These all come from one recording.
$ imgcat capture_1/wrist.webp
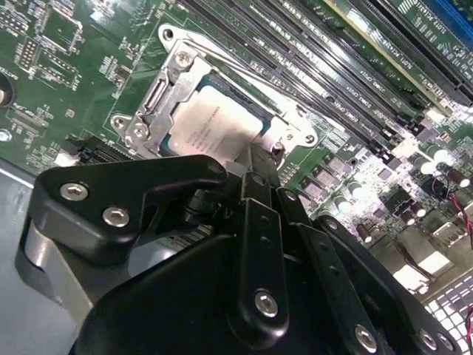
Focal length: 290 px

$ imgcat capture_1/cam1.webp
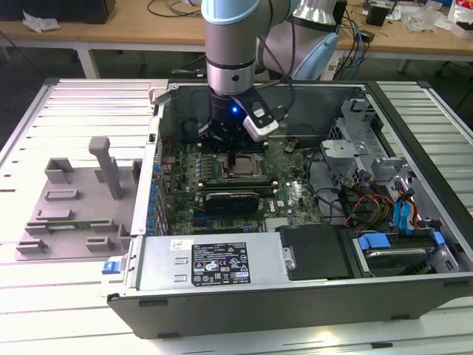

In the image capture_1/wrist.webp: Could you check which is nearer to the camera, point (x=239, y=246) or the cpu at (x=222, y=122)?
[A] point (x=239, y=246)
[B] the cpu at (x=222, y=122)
A
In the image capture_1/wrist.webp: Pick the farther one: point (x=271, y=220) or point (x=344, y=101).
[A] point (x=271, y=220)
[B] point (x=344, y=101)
B
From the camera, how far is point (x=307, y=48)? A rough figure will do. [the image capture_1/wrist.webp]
6in
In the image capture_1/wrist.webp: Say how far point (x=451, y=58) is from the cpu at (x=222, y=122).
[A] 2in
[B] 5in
B
